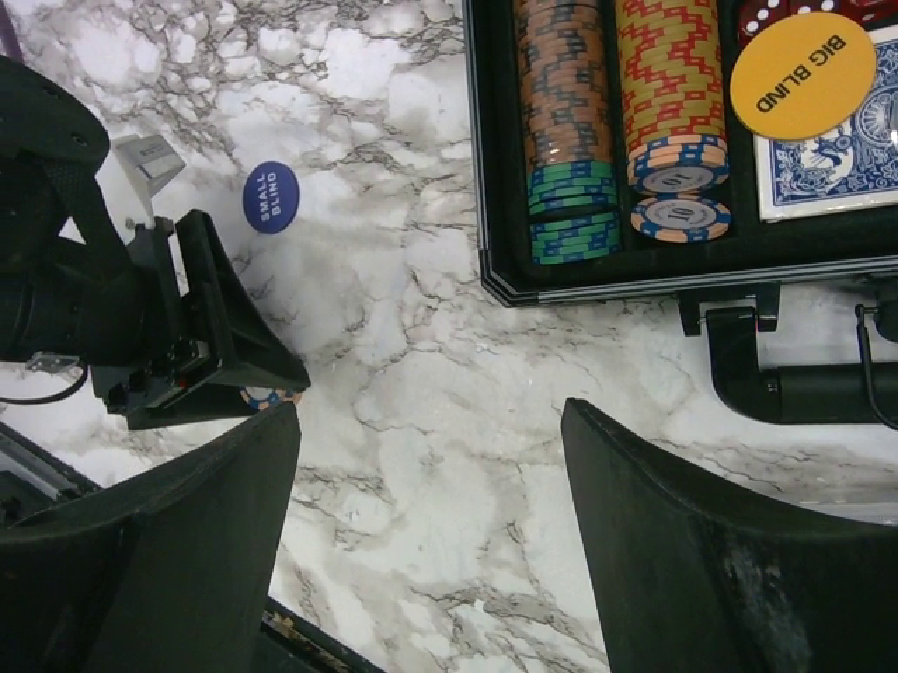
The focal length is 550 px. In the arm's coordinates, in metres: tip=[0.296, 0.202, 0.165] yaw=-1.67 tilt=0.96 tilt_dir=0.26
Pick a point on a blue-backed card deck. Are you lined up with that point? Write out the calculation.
Blue-backed card deck: pixel (843, 168)
Where the gripper would land if lowered vertically: (572, 377)
Offset right in the image ≈ 0.113 m
Offset up in the image ≈ 0.083 m
Image right, in the arm's axes = (cos(yaw), sin(yaw)) = (cos(-1.67), sin(-1.67)) = (-0.099, -0.995)
Image up, in the arm's axes = (-sin(yaw), cos(yaw)) = (0.995, -0.099)
Move = offset right · image right + offset up · image up = 0.113 · (-0.099, -0.995) + 0.083 · (0.995, -0.099) = (0.071, -0.121) m
Target = tip + move = (0.296, 0.202) + (0.071, -0.121) = (0.367, 0.081) m
Length of the move = √(0.071² + (-0.121)²) = 0.140 m
Lined up (within 0.02 m)? 0.140 ≥ 0.02, so no
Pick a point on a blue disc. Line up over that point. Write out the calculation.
Blue disc: pixel (272, 185)
Where the gripper would land if lowered vertically: (572, 377)
Offset right in the image ≈ -0.195 m
Offset up in the image ≈ 0.123 m
Image right, in the arm's axes = (cos(yaw), sin(yaw)) = (cos(-1.67), sin(-1.67)) = (-0.099, -0.995)
Image up, in the arm's axes = (-sin(yaw), cos(yaw)) = (0.995, -0.099)
Move = offset right · image right + offset up · image up = -0.195 · (-0.099, -0.995) + 0.123 · (0.995, -0.099) = (0.142, 0.182) m
Target = tip + move = (0.296, 0.202) + (0.142, 0.182) = (0.438, 0.384) m
Length of the move = √(0.142² + 0.182²) = 0.231 m
Lined up to begin with (within 0.02 m)? 0.231 ≥ 0.02, so no
